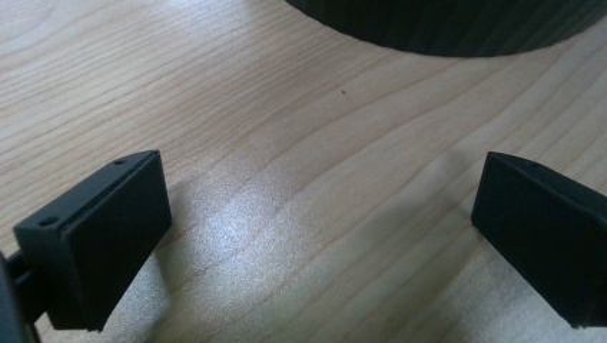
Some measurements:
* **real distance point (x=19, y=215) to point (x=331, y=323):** 99 mm.
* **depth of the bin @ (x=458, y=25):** 106 mm.
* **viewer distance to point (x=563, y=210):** 62 mm.
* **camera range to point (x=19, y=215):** 94 mm.
